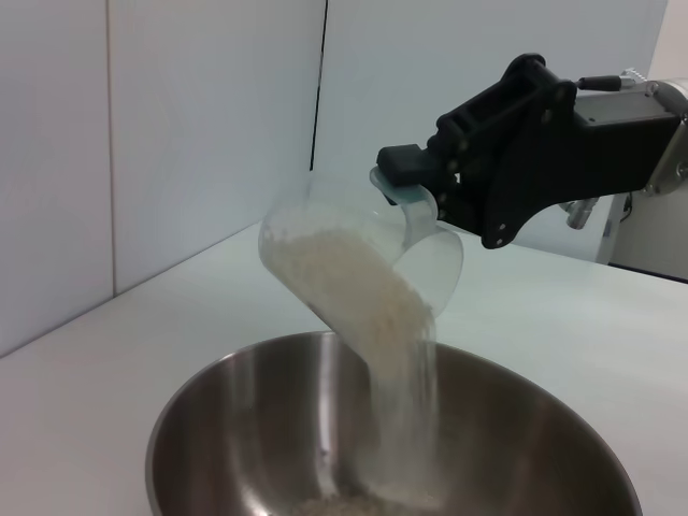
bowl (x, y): column 216, row 397
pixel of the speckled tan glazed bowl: Not in frame
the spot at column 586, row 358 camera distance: 59 cm
